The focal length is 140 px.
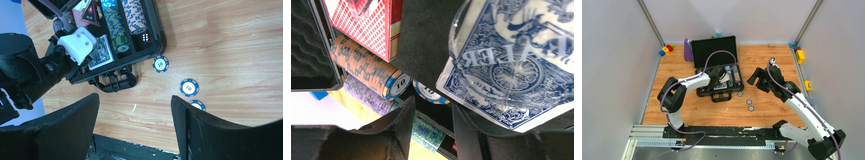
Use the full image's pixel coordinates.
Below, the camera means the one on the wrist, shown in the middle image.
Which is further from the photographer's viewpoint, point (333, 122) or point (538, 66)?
point (333, 122)

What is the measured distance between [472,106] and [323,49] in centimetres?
18.9

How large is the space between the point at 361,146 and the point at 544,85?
0.076 metres

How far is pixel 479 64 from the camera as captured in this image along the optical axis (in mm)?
73

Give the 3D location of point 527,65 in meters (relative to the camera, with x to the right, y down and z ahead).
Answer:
(0.040, -0.007, 0.062)

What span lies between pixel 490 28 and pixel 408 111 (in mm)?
74

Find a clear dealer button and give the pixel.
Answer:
(524,40)

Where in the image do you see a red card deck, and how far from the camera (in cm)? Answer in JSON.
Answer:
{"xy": [368, 23], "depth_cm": 9.8}

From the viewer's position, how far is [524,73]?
0.065 metres

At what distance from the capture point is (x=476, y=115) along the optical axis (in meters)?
0.094

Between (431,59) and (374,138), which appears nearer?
(374,138)

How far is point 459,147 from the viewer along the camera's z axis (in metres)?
0.100

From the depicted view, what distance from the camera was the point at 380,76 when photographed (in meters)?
0.126

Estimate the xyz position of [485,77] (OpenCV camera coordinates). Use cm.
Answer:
(2.6, -0.2, 7.5)

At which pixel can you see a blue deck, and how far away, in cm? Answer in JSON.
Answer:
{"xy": [498, 110], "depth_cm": 9.2}

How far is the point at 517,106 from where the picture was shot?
8.1 cm

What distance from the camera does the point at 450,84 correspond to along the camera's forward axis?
97 millimetres

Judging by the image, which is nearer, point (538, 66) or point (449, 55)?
point (538, 66)

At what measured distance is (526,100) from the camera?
0.244 feet
